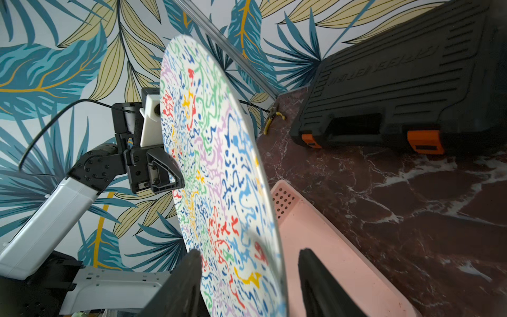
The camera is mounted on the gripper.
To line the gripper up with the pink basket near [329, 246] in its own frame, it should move 0.157m right and 0.221m down.
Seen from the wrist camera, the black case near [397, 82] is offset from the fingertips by 0.272m right.
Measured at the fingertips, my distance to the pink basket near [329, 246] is 0.326m.
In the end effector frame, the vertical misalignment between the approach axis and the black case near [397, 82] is 0.054m up.
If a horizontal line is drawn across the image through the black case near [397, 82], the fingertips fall below it.
